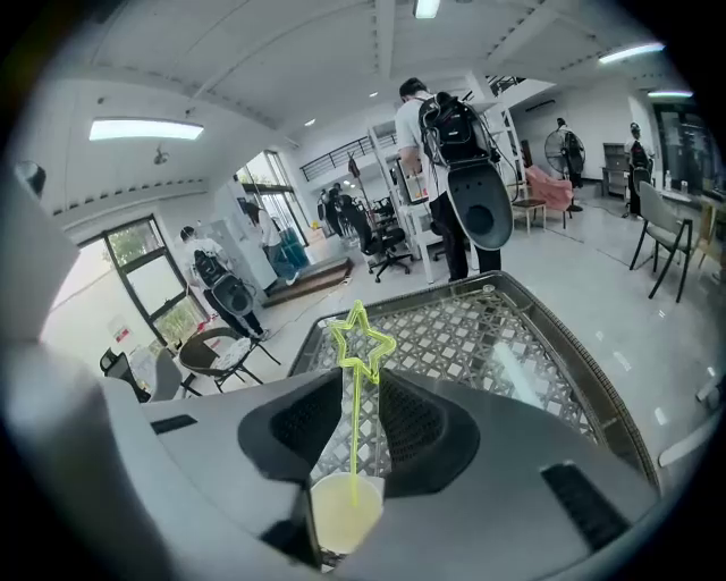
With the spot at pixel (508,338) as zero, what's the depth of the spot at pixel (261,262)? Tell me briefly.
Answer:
Close to 2.94 metres.
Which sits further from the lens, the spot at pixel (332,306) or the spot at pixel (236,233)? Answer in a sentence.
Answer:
The spot at pixel (236,233) is the more distant one.
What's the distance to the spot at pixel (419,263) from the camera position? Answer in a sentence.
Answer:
I'd estimate 2.13 metres.
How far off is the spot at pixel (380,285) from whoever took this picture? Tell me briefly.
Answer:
2.04 metres, roughly.
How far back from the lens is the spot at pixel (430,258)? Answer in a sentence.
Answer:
The spot at pixel (430,258) sits about 2.12 metres away.
